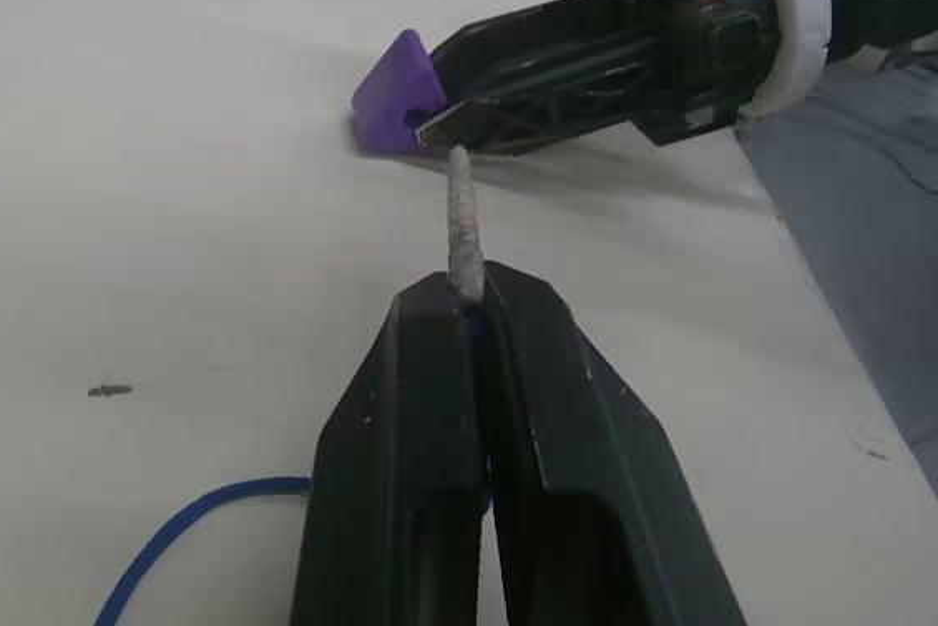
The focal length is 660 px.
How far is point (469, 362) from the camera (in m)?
0.069
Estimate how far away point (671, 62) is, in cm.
18.1
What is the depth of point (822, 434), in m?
0.144
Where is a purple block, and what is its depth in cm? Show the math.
Location: (394, 102)
Endpoints: (373, 153), (425, 49)
Size in the image = sqrt((425 - 373)^2 + (153 - 49)^2) = 116 px
Physical size: about 3.4 cm
Distance = focal length * physical size / size in the image = 660 * 3.4 / 116 = 19.3 cm
